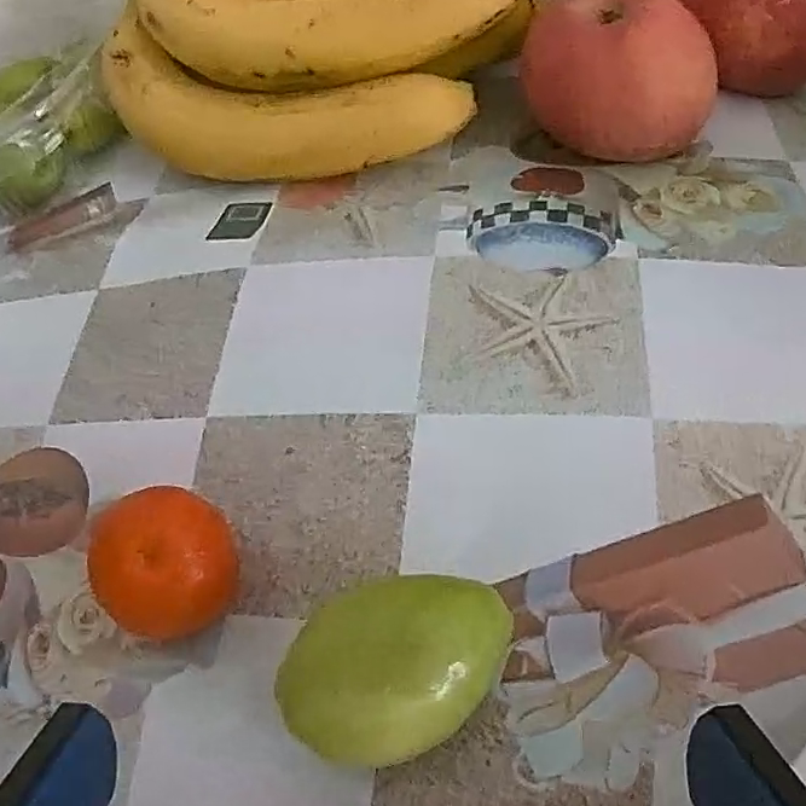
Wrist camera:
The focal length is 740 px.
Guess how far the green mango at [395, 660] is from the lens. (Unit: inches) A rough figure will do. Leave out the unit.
6
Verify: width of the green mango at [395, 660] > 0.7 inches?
Yes
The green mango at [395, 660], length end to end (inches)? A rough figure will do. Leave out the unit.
2
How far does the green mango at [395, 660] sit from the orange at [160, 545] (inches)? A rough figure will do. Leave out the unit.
3
